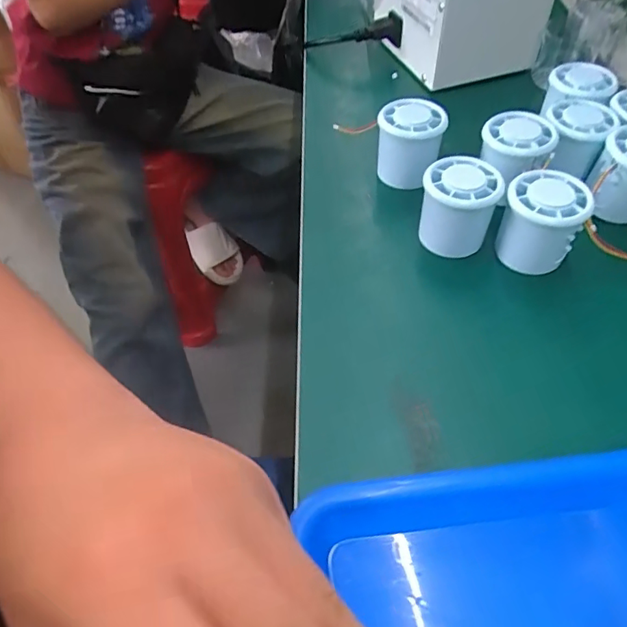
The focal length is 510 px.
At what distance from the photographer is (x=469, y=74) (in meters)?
0.55

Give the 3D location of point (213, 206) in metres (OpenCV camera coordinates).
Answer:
(-0.205, -0.220, 1.044)

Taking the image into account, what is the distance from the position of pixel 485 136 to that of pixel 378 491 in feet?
0.98

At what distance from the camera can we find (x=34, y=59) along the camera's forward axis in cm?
73.6

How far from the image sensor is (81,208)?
830 millimetres

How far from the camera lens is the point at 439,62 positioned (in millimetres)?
534

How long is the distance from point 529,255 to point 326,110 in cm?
29.1

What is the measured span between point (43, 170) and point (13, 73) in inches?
30.02

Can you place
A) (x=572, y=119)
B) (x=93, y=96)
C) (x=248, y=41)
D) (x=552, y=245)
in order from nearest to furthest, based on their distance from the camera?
1. (x=552, y=245)
2. (x=572, y=119)
3. (x=93, y=96)
4. (x=248, y=41)

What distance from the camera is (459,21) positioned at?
1.652ft

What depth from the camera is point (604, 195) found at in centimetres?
40.3

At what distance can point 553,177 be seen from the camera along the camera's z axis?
367mm

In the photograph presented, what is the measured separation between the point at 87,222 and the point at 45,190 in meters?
0.08

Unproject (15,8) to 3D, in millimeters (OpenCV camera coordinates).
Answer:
(-414, -423, 701)

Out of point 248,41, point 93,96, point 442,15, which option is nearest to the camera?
point 442,15

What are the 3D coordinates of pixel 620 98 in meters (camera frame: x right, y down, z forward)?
(0.263, -0.185, 0.436)

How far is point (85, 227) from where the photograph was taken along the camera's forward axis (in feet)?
2.77

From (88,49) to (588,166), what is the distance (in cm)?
70.0

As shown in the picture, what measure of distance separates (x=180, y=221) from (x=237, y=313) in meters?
0.34

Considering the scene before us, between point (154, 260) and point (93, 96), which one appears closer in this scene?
point (93, 96)

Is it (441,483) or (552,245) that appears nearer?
(441,483)

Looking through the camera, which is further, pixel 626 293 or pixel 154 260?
pixel 154 260

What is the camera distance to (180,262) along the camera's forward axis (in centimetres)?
110.3
